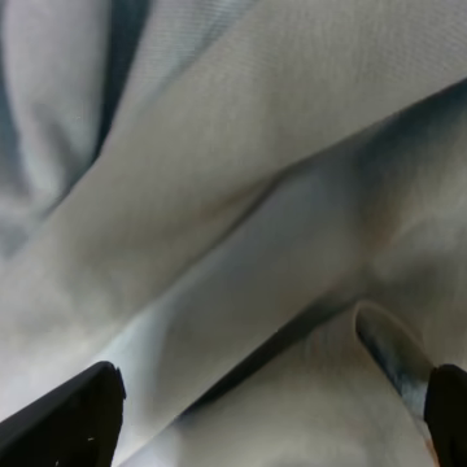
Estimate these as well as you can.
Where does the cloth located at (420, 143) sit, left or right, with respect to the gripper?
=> right
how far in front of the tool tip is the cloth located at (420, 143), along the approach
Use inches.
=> 1.2 in
